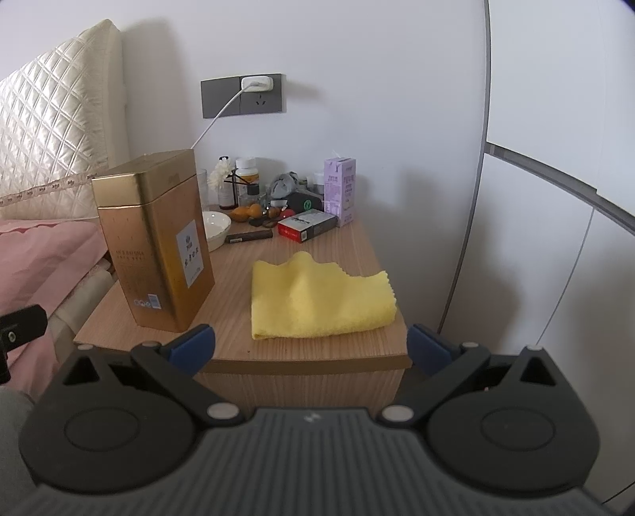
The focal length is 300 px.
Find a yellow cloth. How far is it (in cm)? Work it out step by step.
Position in the image: (298, 298)
Edges: (252, 296), (392, 291)
Span in the image = √((392 − 252)² + (296 − 291)²) = 140 px
Actual span ≈ 16.6 cm
Distance from the camera = focal length × actual span / span in the image = 300 × 16.6 / 140 = 35.6 cm
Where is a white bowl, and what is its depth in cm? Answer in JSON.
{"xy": [217, 222], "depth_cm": 53.0}
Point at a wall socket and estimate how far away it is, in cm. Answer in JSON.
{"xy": [217, 92], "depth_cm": 54.0}
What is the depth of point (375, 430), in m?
0.052
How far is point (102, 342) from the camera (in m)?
0.278
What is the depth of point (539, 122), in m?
0.380
